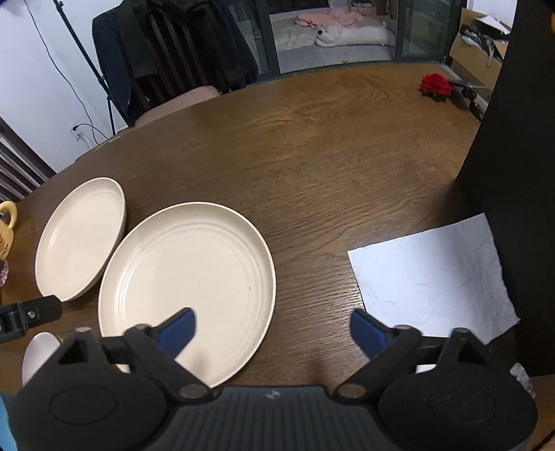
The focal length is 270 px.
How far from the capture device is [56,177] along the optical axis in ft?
1.46

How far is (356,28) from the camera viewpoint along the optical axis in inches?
77.43

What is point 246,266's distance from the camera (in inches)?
10.17

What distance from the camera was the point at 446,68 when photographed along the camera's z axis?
1756mm

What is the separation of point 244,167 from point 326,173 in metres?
0.10

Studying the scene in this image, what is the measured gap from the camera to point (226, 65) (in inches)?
35.87

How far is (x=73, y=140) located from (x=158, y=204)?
137.7cm

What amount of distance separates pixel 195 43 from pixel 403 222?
102.0cm

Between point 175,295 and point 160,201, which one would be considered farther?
point 160,201

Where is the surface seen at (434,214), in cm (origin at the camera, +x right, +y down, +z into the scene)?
(17.7, -1.5, 26.7)

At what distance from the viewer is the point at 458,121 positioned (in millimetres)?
340

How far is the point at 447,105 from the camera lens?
1.192ft

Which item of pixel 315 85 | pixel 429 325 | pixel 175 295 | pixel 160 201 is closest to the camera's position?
pixel 429 325

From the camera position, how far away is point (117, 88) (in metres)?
0.83

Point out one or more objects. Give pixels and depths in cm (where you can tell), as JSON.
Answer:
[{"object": "red rose", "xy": [435, 85], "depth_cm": 35.7}, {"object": "white paper sheet", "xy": [430, 277], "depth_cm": 23.2}, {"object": "tall black box", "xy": [521, 168]}]

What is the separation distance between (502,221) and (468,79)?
225.7 cm

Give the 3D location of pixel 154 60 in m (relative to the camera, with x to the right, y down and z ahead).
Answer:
(-0.467, -0.651, 0.825)

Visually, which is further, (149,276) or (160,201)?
(160,201)
